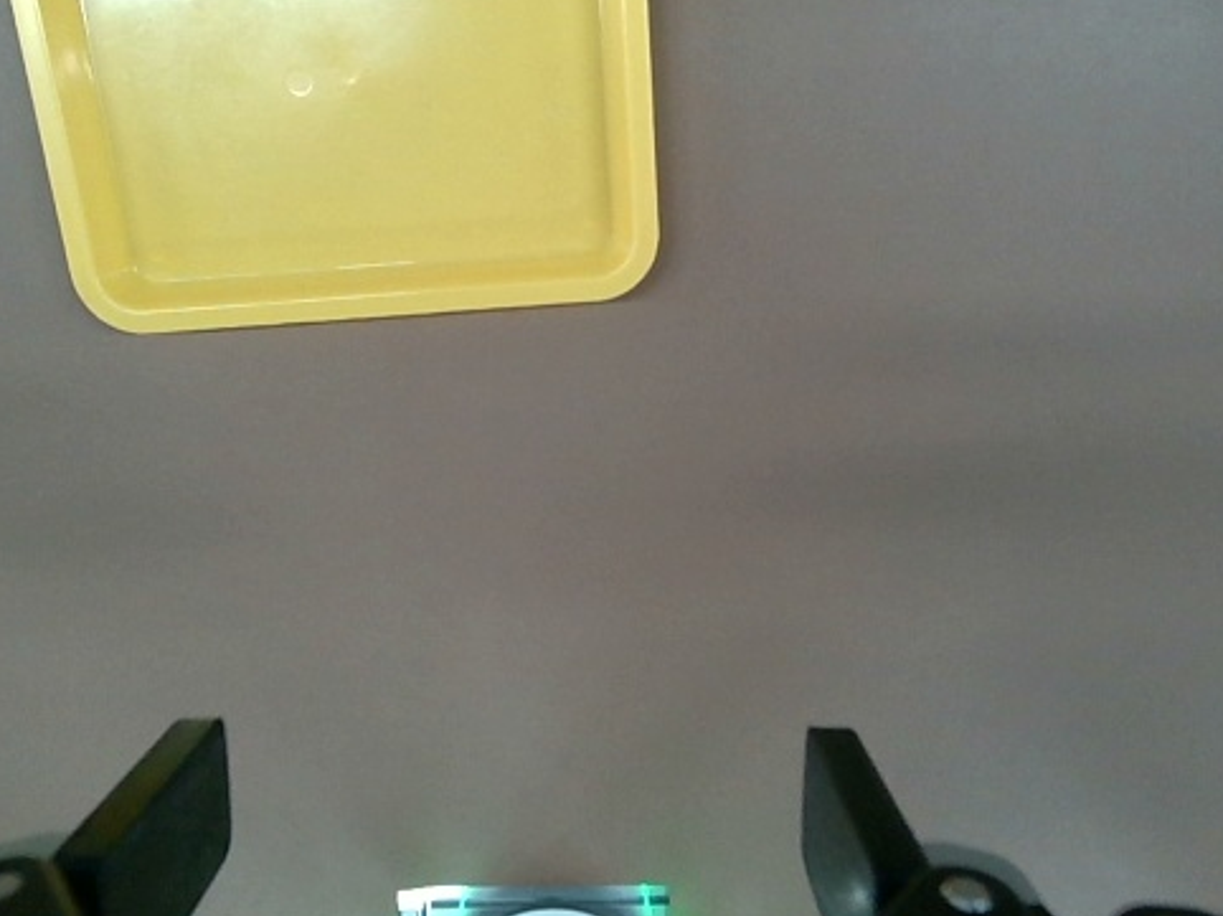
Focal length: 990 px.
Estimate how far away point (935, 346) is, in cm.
59.8
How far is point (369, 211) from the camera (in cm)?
57.2
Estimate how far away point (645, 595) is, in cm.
64.4
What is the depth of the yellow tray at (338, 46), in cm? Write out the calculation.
Physical size ≈ 33.2 cm
Edge pixels: (31, 81), (649, 37)
Apparent size = sqrt((649 - 31)^2 + (81 - 37)^2) = 620 px
Depth = focal length * physical size / apparent size = 990 * 33.2 / 620 = 53.0 cm
